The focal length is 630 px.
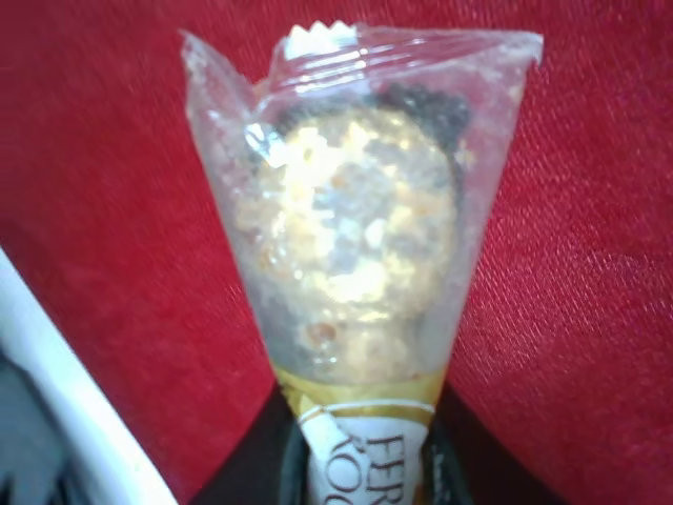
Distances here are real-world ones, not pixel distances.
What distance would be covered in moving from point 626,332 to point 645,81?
4.15 inches

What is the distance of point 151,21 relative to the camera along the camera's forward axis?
0.899 ft

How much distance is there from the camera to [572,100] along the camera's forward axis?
0.260 m

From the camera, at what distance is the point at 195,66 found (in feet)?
0.877

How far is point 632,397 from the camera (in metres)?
0.285

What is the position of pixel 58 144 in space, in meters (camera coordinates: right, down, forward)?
(-0.126, -0.051, 0.292)

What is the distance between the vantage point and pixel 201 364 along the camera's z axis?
1.014 feet

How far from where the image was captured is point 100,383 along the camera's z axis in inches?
12.56

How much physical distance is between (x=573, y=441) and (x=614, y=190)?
11.5cm

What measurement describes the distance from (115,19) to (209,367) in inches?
6.42

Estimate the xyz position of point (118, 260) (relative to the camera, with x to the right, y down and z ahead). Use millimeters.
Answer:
(-102, 2, 302)

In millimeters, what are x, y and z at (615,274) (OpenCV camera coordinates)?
(120, 7, 273)

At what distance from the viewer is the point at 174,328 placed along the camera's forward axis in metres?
0.307

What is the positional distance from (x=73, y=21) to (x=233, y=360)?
168 millimetres

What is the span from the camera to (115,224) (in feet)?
0.978

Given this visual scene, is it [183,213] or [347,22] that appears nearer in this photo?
[347,22]

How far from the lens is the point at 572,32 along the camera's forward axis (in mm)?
254

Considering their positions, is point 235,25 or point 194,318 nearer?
point 235,25

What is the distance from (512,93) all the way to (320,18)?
0.279 feet

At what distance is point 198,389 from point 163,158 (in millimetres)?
113

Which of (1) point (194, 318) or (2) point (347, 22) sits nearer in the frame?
(2) point (347, 22)
